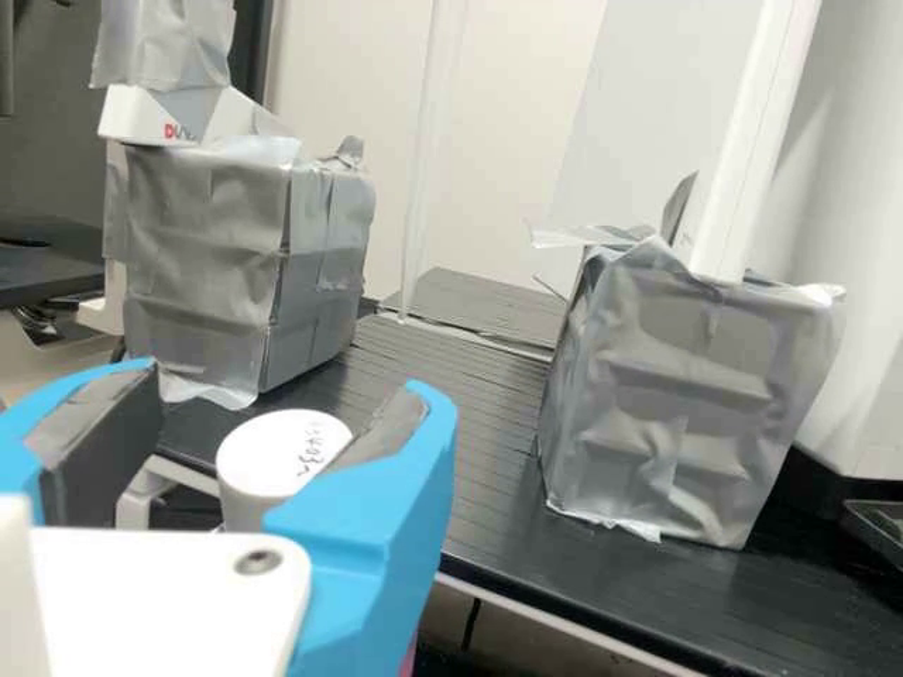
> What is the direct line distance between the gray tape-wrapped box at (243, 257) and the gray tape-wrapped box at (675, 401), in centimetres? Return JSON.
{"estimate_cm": 20.9}
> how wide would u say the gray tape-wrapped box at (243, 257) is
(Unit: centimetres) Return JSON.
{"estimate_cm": 12.6}
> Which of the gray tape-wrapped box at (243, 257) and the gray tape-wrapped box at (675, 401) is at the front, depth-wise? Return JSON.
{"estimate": "gray tape-wrapped box at (675, 401)"}
